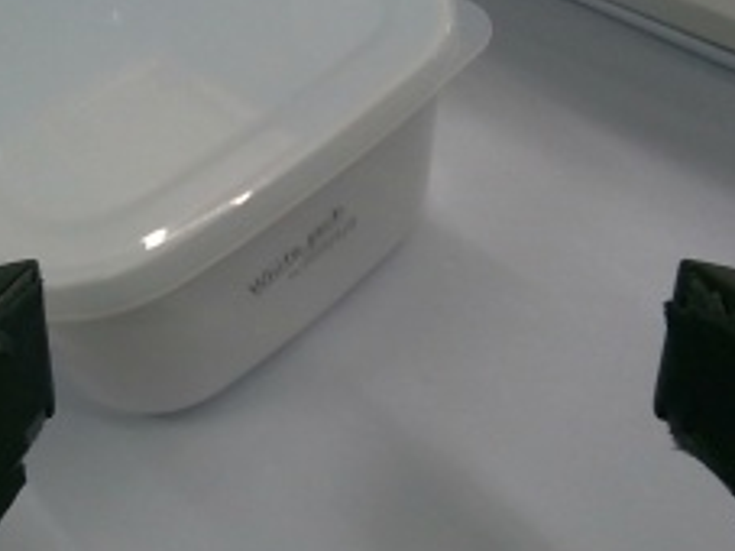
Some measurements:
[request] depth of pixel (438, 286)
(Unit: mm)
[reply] 183 millimeters.
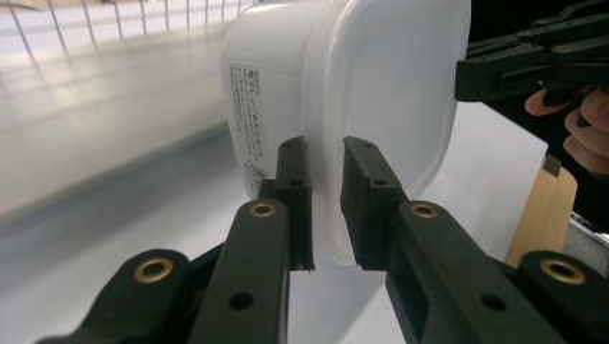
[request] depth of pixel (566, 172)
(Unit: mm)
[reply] 430 millimeters.
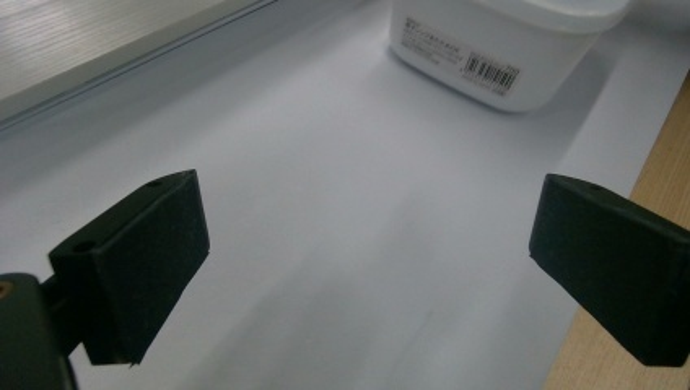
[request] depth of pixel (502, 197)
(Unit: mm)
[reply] 173 millimeters.
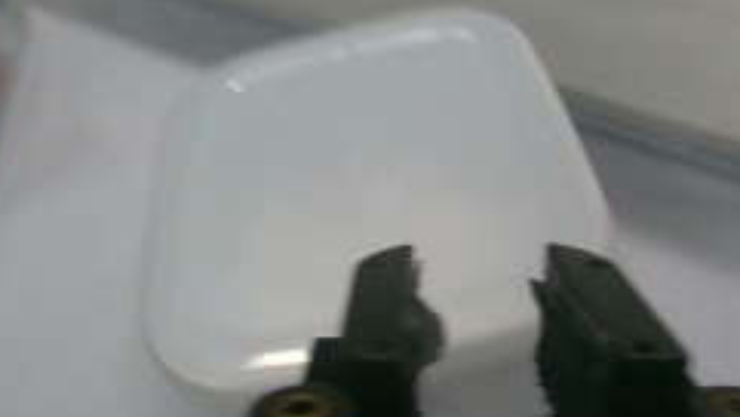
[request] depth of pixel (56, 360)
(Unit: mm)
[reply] 244 millimeters.
